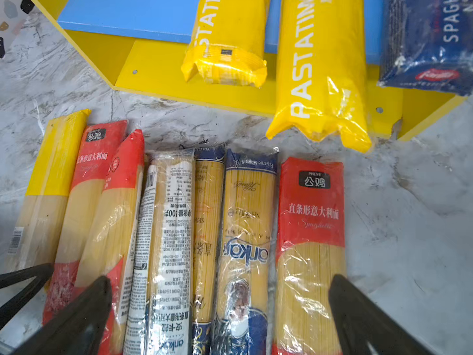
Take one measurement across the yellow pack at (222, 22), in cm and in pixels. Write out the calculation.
Actual size ≈ 6.8 cm
Endpoints: (195, 20), (265, 26)
Apparent size = √((265 − 195)² + (26 − 20)²) = 70 px
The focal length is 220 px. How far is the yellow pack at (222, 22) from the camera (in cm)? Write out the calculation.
Depth = focal length × actual size / apparent size = 220 × 6.8 / 70 = 21.4 cm
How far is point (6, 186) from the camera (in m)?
0.406
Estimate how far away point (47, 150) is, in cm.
38.2
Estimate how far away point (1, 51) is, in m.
0.578
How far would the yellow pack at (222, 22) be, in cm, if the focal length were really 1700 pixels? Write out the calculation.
Depth = focal length × actual size / apparent size = 1700 × 6.8 / 70 = 165.1 cm
